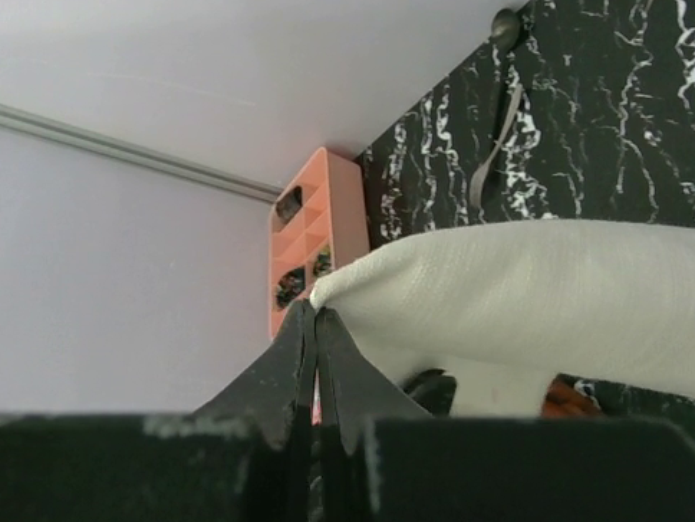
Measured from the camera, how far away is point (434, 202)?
0.83 m

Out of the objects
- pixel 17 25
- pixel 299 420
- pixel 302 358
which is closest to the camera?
pixel 299 420

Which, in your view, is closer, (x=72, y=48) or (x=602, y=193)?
(x=602, y=193)

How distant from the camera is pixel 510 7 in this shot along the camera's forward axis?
0.76m

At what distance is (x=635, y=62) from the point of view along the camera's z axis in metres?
0.58

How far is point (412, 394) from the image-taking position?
173 millimetres

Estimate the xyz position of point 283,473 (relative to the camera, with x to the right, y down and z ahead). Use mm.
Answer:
(-5, 17, 44)

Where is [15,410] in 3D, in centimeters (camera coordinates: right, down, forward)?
(-48.1, 21.6, 79.2)

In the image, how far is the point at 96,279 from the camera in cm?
92.1

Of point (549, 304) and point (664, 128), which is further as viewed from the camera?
point (664, 128)

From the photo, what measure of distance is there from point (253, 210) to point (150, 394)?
16.42 inches

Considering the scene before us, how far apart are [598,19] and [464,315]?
61.1 centimetres

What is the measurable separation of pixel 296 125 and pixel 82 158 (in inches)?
15.27

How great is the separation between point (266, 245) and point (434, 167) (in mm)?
420

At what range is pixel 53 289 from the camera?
0.88 m

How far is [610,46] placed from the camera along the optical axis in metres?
0.61

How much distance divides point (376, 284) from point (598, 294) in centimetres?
6.7

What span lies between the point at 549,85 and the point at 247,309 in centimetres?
64.6

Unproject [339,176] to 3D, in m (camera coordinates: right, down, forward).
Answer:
(-0.015, -0.149, 0.988)

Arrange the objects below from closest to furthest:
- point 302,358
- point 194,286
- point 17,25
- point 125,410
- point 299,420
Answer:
1. point 299,420
2. point 302,358
3. point 17,25
4. point 125,410
5. point 194,286

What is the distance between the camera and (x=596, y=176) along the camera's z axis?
1.957 feet

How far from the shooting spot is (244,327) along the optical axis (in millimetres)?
1039

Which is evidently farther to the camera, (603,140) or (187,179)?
(187,179)
